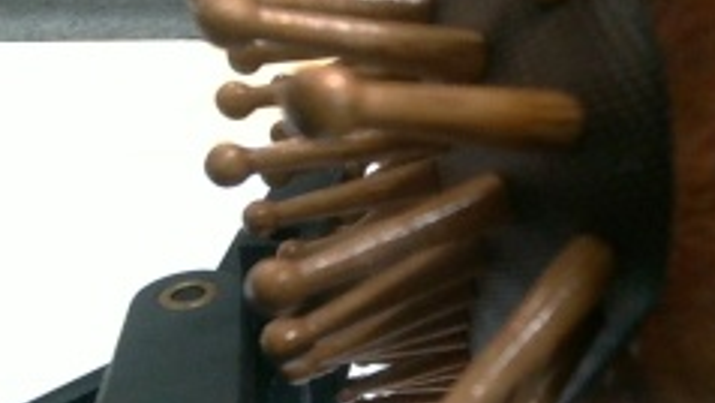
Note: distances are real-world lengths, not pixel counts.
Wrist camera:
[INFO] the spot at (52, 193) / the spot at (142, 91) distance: 87 millimeters
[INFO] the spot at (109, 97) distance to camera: 348 millimeters
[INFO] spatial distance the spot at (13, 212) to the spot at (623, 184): 274 millimeters
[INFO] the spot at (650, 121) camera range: 55 millimeters
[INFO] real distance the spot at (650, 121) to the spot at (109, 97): 331 millimeters
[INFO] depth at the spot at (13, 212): 280 millimeters
